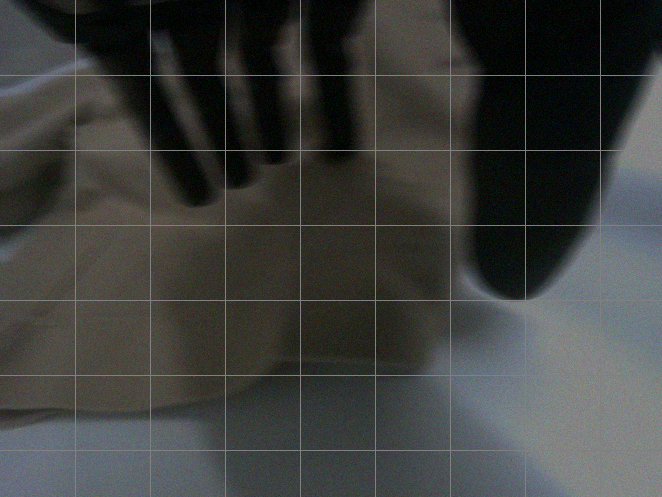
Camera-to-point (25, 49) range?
62.6 cm

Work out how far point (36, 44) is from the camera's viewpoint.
63.1 cm

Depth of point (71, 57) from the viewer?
66.5 cm

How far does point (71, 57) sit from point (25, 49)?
6.1 cm

